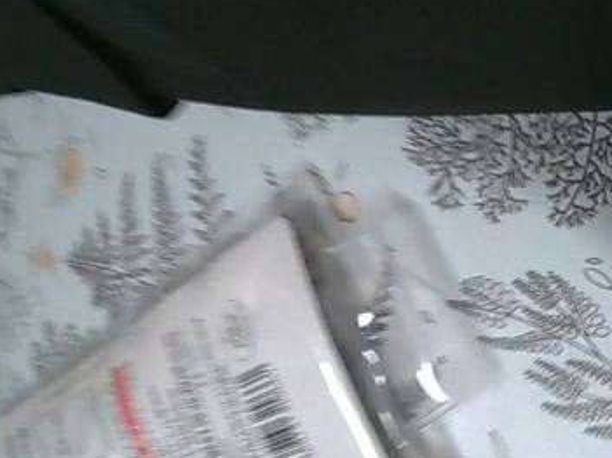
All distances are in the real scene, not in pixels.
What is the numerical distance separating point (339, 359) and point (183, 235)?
0.232 ft

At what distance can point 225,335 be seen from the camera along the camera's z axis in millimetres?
186

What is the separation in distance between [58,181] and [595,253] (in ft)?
0.64

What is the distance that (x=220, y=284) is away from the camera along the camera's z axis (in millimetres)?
188

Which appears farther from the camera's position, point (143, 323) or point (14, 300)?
point (14, 300)

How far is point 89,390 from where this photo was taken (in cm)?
23.8

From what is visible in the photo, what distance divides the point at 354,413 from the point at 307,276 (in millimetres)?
35

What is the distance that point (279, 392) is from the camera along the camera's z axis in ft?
0.57

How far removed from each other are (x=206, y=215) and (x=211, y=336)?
3.7cm

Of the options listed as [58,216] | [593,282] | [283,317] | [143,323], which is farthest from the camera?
[58,216]

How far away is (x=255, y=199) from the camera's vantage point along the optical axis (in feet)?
0.62

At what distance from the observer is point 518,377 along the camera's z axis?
14.2cm

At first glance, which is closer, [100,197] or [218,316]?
[218,316]

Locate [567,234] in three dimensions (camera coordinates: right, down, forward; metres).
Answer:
(0.051, 0.001, 0.134)

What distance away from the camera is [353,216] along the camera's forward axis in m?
0.17

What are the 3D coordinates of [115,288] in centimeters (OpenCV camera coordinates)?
(-6.7, 2.1, 23.7)

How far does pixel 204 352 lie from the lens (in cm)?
19.2
